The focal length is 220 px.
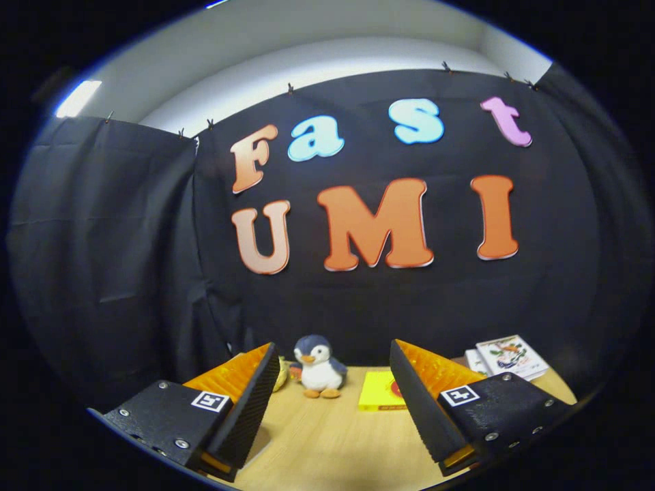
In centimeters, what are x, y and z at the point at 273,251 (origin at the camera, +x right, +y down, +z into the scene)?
(-21.6, 2.6, 88.6)

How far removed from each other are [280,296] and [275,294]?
25 mm

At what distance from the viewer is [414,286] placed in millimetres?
675

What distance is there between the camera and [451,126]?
616 mm

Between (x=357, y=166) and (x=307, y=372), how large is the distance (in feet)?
2.526

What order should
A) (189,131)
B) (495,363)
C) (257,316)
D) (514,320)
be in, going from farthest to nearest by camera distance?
(189,131)
(257,316)
(514,320)
(495,363)

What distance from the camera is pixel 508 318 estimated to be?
543 mm

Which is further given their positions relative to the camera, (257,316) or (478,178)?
(257,316)

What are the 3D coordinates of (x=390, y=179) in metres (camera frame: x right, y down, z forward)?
(0.211, -0.255, 0.703)

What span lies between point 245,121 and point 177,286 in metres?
1.044

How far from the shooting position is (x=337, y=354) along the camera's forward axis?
2.550 ft

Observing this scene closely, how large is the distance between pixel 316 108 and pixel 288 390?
122.4 cm

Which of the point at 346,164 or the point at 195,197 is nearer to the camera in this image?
the point at 346,164

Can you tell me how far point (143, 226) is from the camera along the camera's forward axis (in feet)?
2.679

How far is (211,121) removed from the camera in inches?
42.60

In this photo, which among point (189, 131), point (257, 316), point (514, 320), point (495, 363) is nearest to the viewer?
point (495, 363)

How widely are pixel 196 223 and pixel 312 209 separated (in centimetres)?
70.9

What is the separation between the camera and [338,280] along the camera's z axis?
2.551ft

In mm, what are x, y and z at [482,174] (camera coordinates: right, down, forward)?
(519, -280, 586)

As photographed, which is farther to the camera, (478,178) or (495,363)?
(478,178)

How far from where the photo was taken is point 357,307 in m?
0.748

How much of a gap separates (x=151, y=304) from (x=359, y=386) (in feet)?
3.168

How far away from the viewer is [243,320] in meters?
1.018
